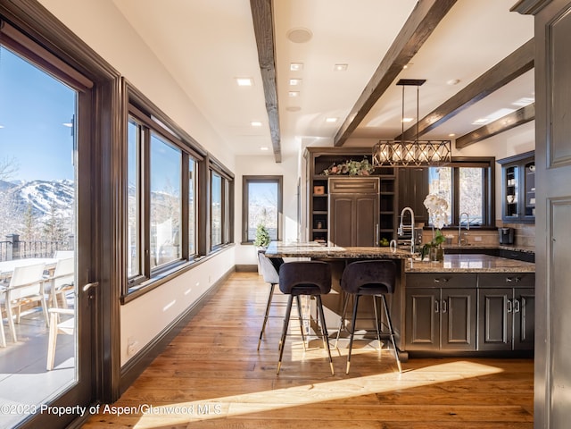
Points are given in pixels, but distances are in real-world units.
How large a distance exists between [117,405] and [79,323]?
0.68 m

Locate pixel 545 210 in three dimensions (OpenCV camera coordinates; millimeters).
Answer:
(1261, -19, 1550)

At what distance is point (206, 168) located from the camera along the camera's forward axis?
16.5 ft

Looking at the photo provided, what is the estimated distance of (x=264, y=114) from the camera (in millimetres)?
4801

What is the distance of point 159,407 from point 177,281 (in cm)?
161

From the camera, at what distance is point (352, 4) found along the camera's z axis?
230cm

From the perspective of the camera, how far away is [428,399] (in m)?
2.38

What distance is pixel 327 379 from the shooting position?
2.65m

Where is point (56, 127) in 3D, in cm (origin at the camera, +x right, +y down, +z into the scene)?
(-141, -54, 198)

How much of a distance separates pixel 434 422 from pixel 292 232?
594cm

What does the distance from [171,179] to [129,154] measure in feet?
3.54

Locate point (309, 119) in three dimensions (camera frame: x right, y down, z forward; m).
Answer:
(0.37, -1.49, 5.01)

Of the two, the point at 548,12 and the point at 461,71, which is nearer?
the point at 548,12

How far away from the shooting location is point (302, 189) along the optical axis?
260 inches

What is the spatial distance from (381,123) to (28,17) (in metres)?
4.70

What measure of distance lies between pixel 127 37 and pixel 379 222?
4.50 metres

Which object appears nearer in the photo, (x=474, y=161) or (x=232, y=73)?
(x=232, y=73)

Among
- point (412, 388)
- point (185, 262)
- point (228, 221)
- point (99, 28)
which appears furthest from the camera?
point (228, 221)

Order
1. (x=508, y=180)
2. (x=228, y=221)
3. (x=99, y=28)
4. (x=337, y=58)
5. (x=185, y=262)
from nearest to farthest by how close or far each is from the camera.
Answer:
(x=99, y=28) < (x=337, y=58) < (x=185, y=262) < (x=508, y=180) < (x=228, y=221)

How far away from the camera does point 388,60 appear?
9.66ft

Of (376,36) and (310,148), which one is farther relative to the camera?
(310,148)

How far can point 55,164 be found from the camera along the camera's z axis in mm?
1963

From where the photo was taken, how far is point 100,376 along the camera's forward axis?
7.44ft
